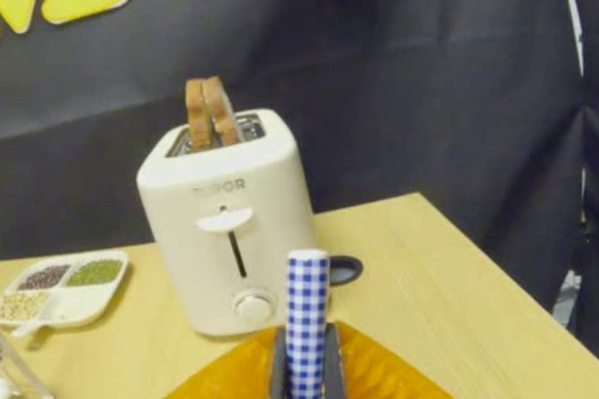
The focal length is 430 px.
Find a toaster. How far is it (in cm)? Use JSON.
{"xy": [226, 202], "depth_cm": 28.1}
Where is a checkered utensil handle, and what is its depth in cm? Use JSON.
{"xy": [310, 262], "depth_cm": 11.9}
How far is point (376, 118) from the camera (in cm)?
63.5
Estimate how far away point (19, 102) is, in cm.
55.6
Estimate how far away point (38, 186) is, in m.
0.59
